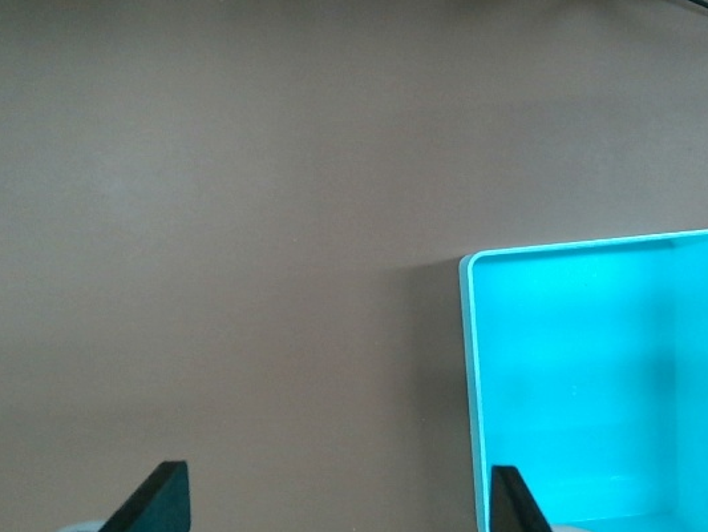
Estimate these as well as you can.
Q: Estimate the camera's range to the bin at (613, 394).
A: Roughly 0.523 m
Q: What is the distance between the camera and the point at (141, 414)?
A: Roughly 0.540 m
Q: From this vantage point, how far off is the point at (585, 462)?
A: Roughly 0.529 m
